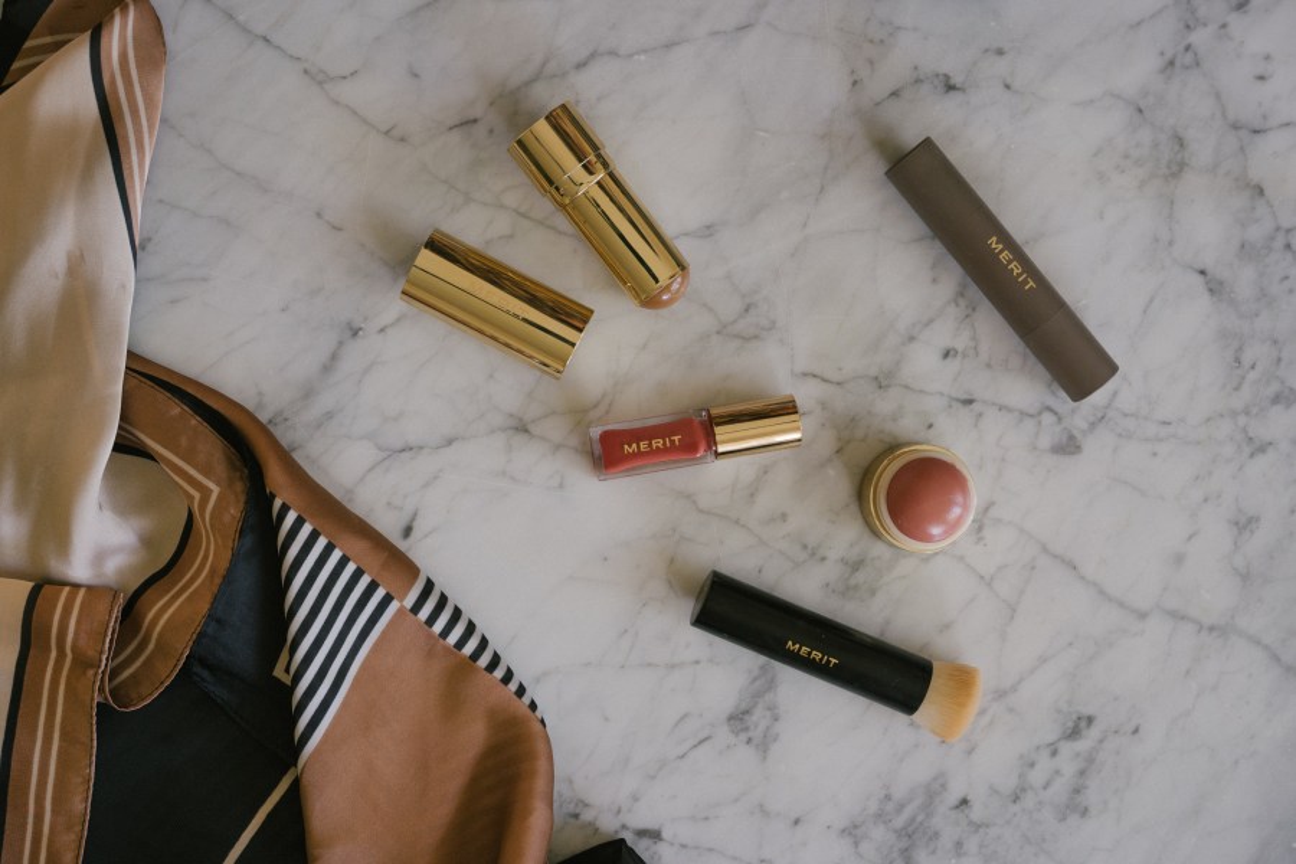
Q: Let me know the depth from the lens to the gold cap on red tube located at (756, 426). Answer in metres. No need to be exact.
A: 0.44 m.
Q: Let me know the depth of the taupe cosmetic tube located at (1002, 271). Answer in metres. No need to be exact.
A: 0.44 m.
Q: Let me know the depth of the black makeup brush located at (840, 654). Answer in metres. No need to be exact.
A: 0.45 m.
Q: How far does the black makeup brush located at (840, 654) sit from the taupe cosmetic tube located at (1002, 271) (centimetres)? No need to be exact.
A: Around 16 cm, point to point.
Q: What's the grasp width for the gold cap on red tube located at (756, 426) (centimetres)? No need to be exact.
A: About 2 cm.
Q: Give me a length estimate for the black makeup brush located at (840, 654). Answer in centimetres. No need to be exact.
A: close to 11 cm
